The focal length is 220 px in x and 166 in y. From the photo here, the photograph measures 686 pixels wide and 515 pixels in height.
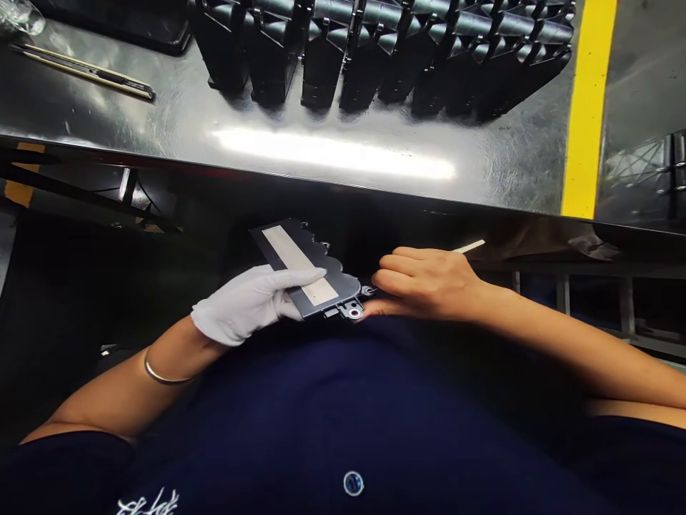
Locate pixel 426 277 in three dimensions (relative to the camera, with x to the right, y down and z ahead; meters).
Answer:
(0.066, 0.021, 0.191)

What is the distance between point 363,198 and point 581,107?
0.514m

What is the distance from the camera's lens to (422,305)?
0.199 m

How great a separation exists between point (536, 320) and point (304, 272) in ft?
0.695

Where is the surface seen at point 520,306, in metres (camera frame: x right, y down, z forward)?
(0.155, 0.057, 0.219)

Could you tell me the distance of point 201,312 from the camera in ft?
0.588

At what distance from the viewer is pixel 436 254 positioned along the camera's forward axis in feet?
0.669

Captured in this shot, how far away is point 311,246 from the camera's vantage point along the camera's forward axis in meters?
0.255

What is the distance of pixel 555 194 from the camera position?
328 millimetres

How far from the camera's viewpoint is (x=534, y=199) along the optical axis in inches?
12.61

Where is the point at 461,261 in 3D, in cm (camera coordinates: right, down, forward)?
(10.1, 0.5, 20.8)

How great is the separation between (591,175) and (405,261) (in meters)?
0.346

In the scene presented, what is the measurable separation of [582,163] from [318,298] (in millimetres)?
424

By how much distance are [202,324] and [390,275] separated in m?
0.169

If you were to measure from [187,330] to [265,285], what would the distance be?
90 mm

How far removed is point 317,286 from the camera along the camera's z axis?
21.6cm

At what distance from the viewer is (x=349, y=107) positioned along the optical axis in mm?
266

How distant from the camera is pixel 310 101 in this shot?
24.6 cm
